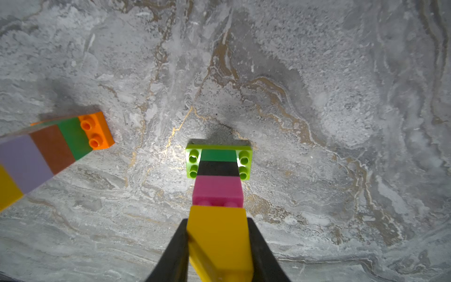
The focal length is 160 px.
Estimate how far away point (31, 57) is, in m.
0.131
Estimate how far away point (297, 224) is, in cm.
19.5
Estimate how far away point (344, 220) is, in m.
0.192
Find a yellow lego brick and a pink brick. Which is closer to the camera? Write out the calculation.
Yellow lego brick: pixel (216, 228), depth ≈ 8.1 cm
Pink brick: pixel (218, 191), depth ≈ 10.1 cm
Comparison: 8.1 < 10.1
Closer to the camera: yellow lego brick
